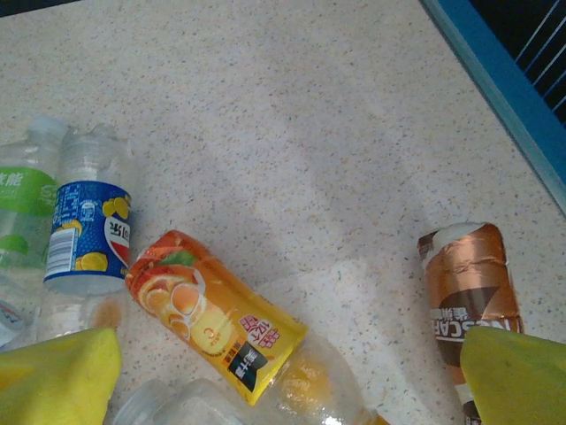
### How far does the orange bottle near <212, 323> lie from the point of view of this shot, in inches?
8.7 inches.

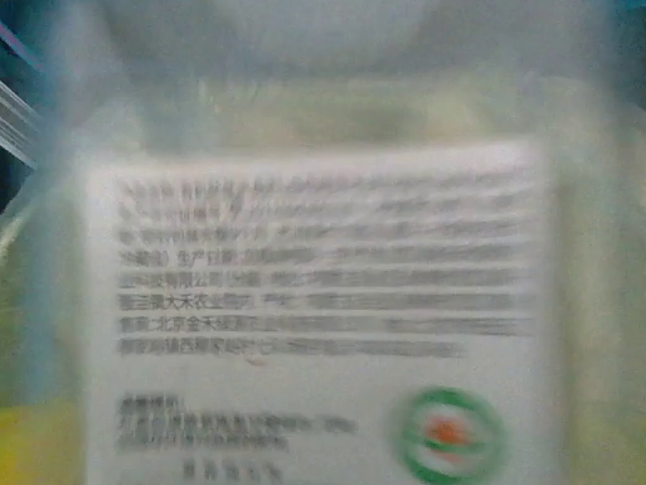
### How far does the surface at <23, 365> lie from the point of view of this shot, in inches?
7.7 inches.

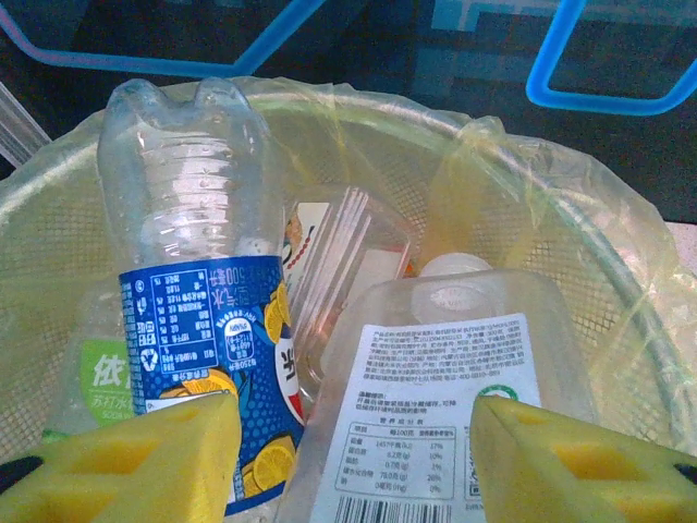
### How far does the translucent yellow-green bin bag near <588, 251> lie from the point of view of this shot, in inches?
6.1 inches.

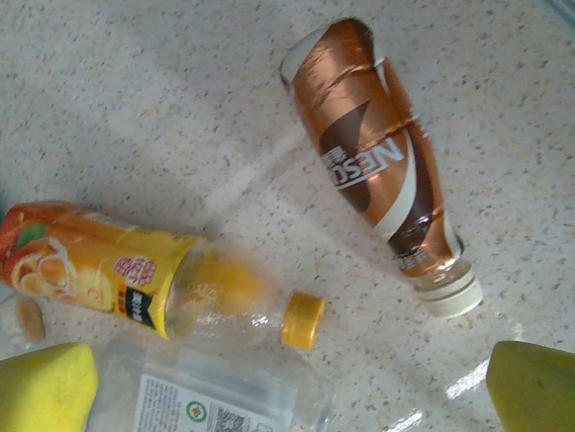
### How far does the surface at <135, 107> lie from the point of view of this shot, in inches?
11.2 inches.

